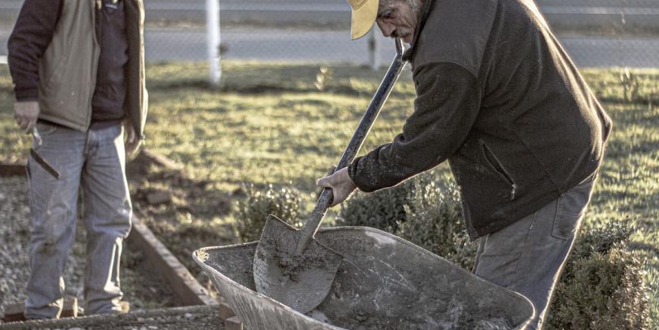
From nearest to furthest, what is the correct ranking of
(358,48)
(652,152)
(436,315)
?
(436,315), (652,152), (358,48)

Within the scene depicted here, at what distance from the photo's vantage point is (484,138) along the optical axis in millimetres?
2954

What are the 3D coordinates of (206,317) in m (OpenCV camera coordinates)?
(-0.64, 0.79, 4.54)

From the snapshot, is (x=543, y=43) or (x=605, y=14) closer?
(x=543, y=43)

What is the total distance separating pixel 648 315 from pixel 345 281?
1.27 meters

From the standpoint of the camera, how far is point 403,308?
338 centimetres

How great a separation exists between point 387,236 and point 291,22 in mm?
14776

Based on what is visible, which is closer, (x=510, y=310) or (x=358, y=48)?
(x=510, y=310)

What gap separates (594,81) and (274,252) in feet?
21.0

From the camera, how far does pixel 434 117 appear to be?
2.80 m

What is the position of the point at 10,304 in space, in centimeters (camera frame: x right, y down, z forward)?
(-171, 74, 467)

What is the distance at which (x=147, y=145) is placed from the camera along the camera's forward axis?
8.53m

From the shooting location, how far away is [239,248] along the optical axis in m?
3.48

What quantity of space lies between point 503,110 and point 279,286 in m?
1.17

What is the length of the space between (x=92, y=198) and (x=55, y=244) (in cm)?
32

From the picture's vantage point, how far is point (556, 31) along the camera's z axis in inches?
598

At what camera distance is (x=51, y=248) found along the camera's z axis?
14.8 ft

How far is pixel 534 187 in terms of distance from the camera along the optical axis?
9.72 ft

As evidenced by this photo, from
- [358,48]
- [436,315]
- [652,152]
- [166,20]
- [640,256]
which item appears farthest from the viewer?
[166,20]

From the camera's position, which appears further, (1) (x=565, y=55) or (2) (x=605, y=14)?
(2) (x=605, y=14)

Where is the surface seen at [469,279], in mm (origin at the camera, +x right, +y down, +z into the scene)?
(492, 403, 3084)

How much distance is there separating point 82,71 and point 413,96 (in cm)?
569

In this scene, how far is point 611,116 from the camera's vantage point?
703 cm
